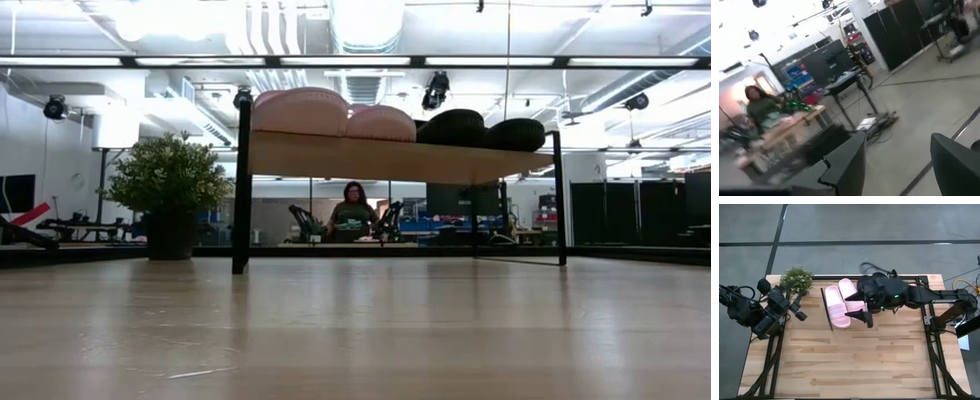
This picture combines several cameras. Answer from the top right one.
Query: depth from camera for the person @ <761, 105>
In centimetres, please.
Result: Approx. 326.6 centimetres
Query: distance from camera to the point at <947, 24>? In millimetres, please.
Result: Approx. 4409 millimetres
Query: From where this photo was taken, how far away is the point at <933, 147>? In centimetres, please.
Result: Approx. 9.5 centimetres
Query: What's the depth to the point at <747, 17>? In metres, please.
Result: Approx. 4.520 metres
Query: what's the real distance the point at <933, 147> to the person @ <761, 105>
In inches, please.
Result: Approx. 134.7 inches
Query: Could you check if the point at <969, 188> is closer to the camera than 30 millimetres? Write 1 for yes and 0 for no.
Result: 0
